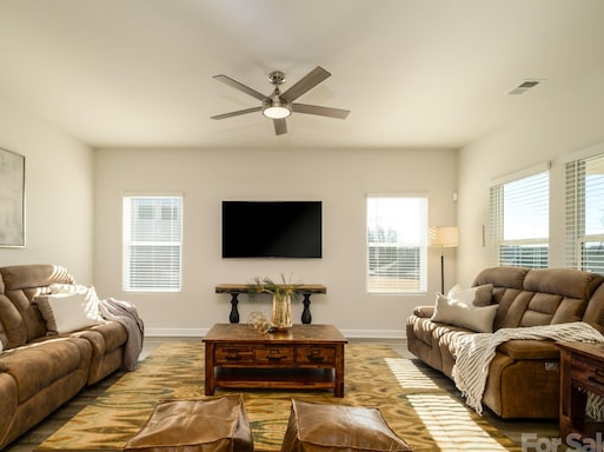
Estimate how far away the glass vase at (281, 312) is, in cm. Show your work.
Endpoints: (280, 293), (281, 331)
Actual size ≈ 35.3 cm
Apparent size = sqrt((281 - 280)^2 + (331 - 293)^2) = 38 px
Focal length ≈ 410 px
Distance = focal length * actual size / apparent size = 410 * 35.3 / 38 = 380.9 cm
